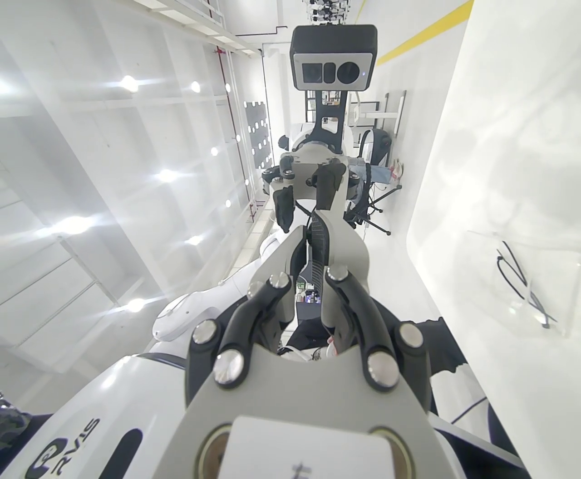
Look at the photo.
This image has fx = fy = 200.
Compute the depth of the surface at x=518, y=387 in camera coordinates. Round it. I'd estimate 23 cm.
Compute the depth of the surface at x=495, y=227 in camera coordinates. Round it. I'd estimate 27 cm.
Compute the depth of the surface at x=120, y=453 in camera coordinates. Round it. I'd estimate 25 cm.
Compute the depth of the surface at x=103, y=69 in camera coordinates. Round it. I'd estimate 332 cm.
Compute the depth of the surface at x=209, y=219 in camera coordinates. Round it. I'd estimate 522 cm.
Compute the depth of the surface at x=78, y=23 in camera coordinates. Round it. I'd estimate 302 cm.
